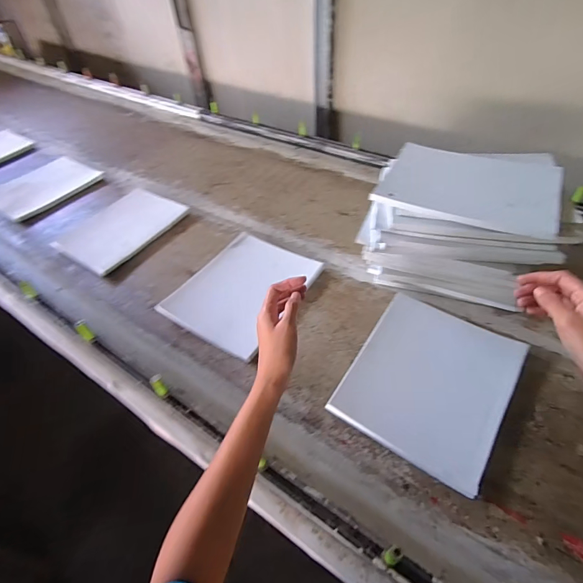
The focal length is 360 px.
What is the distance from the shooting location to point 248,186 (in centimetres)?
101.0

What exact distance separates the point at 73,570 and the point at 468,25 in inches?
83.18

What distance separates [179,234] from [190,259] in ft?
0.335

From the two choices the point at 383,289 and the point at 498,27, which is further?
the point at 498,27

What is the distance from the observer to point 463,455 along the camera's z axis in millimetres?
498

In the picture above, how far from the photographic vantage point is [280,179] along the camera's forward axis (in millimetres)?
1030

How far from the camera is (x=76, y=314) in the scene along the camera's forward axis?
698 mm

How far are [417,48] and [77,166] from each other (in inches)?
46.47

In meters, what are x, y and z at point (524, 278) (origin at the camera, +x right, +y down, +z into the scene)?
(0.259, -0.015, 0.400)

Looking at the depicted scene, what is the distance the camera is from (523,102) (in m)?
1.139

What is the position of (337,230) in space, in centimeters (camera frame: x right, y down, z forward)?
(11.0, -14.6, 85.6)

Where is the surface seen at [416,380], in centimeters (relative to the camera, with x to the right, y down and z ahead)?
(20.2, 14.3, 58.1)

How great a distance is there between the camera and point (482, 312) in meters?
0.674

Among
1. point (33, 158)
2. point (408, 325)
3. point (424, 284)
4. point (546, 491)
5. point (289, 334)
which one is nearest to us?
point (289, 334)

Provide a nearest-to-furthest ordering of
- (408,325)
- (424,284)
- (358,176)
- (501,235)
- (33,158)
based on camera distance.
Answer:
(501,235)
(408,325)
(424,284)
(358,176)
(33,158)

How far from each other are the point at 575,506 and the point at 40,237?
1164mm

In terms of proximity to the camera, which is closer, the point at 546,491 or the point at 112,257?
the point at 546,491

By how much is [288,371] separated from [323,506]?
200mm

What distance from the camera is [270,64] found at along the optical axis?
1.479 meters

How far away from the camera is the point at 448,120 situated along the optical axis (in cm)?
131.1

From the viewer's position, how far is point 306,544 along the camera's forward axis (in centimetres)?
45.2

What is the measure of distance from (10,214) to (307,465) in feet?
3.240

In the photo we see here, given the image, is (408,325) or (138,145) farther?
(138,145)
